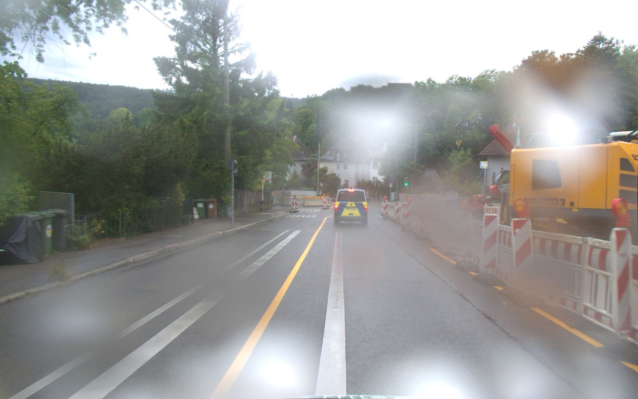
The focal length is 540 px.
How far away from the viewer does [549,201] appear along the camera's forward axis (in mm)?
11634

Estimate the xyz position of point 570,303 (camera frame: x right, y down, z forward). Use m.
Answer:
(3.40, 1.41, 7.43)

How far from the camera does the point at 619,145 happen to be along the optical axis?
34.1 feet

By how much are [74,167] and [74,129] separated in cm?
1738

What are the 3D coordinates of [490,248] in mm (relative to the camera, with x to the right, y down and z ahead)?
(3234, 971, 10447)

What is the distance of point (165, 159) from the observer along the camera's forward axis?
764 inches

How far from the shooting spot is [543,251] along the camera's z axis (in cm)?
841

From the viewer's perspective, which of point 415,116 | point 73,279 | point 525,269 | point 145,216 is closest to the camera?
point 525,269

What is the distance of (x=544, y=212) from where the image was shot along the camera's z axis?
1123cm

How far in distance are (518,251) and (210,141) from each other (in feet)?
83.5

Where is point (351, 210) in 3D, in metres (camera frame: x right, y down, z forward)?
(1.46, 0.74, 28.43)

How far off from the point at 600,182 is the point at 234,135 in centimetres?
2389

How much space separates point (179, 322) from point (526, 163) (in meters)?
8.30

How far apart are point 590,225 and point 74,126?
30.1 m

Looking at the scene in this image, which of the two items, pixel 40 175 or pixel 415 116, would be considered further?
pixel 415 116

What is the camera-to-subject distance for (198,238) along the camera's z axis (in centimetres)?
1759

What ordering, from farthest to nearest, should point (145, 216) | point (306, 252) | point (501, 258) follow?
point (145, 216)
point (306, 252)
point (501, 258)

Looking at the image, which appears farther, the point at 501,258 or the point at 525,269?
the point at 501,258

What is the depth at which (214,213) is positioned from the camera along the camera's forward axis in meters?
30.4

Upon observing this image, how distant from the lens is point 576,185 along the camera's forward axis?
11.1 m

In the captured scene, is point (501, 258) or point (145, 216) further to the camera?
point (145, 216)

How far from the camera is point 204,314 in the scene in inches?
277

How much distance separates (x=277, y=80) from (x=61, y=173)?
1662 cm
